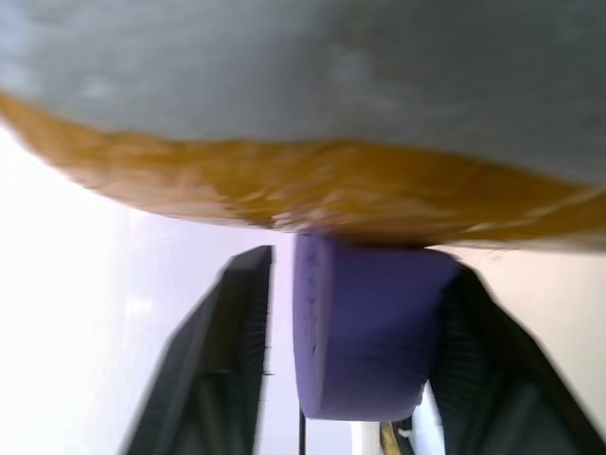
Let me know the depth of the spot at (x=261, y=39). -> The spot at (x=261, y=39) sits about 0.047 m away.
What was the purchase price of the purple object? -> Cannot be determined from the photo
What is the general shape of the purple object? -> Roughly rectangular and block-like
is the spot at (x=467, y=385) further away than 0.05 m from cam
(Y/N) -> Y
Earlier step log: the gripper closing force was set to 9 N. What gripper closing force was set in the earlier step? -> The gripper closing force was set to 9 N.
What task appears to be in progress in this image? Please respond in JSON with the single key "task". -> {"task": "gripping or handling a purple object"}
